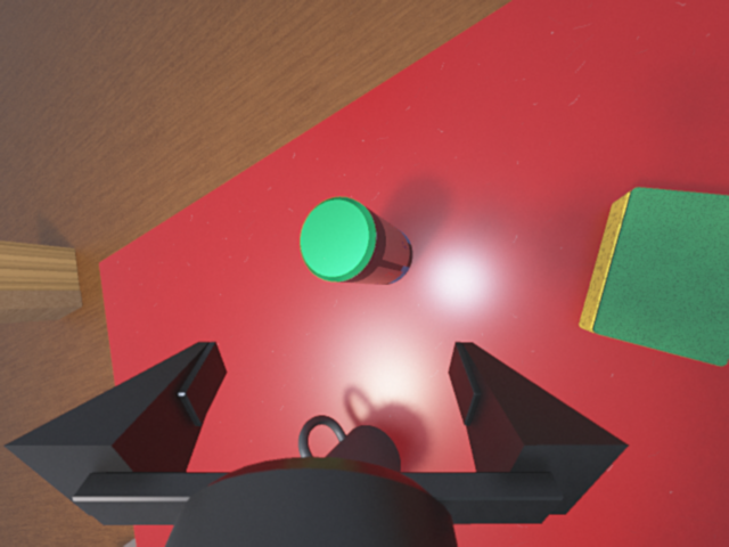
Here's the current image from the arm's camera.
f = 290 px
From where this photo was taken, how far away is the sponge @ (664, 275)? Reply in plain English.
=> Around 20.4 cm.
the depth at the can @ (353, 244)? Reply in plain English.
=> Depth: 21.1 cm.
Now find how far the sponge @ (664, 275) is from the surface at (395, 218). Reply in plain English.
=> It comes to 22.5 cm.
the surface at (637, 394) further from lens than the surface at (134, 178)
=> No
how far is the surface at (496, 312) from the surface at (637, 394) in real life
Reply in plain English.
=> It's about 12.2 cm.
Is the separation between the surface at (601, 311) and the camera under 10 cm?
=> No
